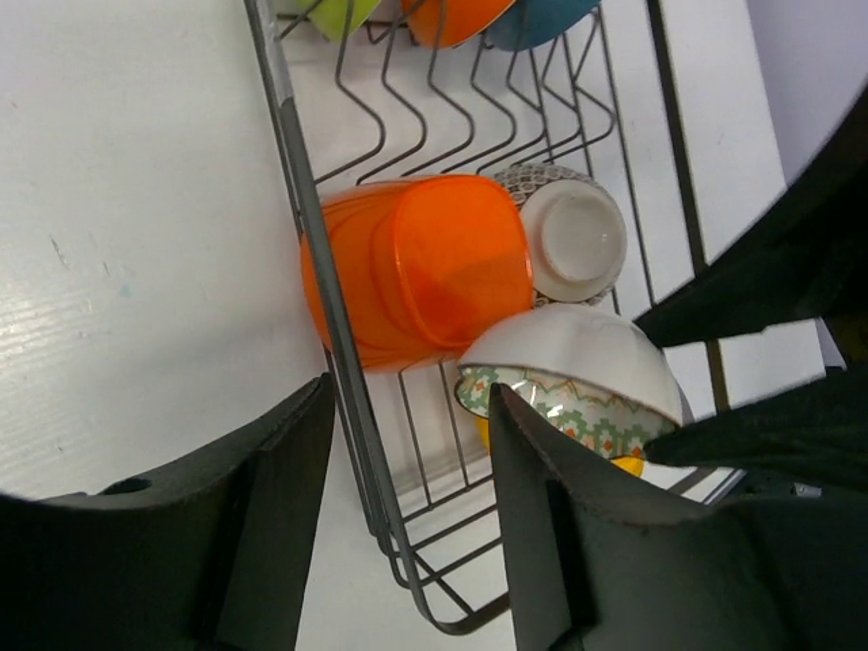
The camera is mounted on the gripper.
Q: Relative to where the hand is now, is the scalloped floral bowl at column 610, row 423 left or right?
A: Right, judging by the image.
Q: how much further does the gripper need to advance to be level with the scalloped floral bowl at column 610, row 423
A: Approx. 0.013 meters.
